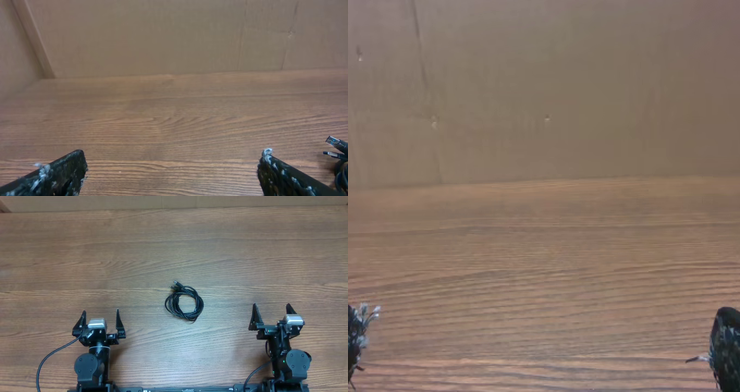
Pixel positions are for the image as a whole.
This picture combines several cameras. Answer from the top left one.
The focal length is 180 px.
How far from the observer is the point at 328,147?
0.986 ft

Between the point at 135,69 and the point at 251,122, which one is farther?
the point at 135,69

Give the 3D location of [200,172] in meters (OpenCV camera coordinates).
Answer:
(0.041, 0.116, 0.277)

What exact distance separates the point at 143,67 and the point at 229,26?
0.309 meters

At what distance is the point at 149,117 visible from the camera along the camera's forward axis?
410mm

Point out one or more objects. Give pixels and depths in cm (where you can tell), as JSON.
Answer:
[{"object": "brown cardboard wall", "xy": [174, 38], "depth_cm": 56.8}, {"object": "cables", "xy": [341, 157]}]

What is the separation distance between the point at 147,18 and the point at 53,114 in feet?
1.246

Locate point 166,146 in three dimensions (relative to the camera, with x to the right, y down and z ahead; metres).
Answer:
(-0.016, 0.090, 0.329)

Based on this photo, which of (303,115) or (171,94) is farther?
(171,94)

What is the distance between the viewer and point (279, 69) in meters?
0.595

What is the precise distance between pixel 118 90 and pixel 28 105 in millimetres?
254

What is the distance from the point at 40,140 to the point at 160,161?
0.882 ft

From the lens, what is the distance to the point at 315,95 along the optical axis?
0.446 meters

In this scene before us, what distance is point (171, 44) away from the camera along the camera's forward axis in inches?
22.70

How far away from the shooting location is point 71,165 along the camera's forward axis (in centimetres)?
8.2

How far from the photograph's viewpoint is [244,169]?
277 millimetres

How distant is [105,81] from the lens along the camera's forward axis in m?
0.606

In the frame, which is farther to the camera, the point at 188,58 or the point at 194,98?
the point at 188,58
